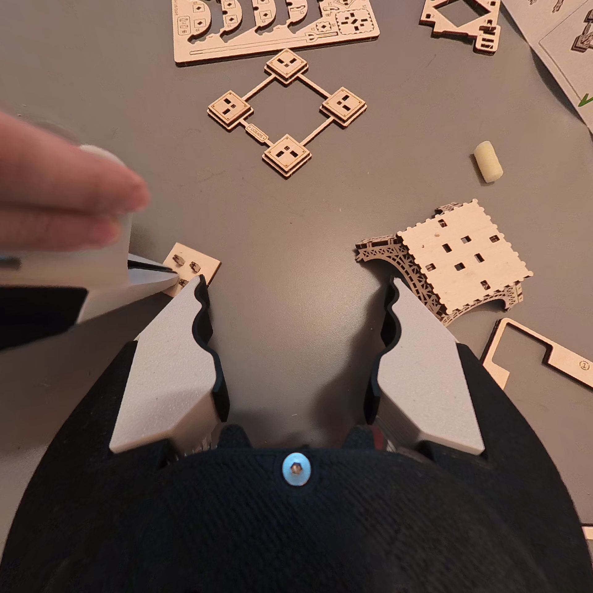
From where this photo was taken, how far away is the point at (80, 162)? 0.071 m
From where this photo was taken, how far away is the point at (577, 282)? 0.147 m
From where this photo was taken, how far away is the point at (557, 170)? 0.167 m
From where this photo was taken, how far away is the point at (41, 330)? 0.076 m
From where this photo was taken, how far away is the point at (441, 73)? 0.191 m
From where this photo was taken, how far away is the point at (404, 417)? 0.063 m
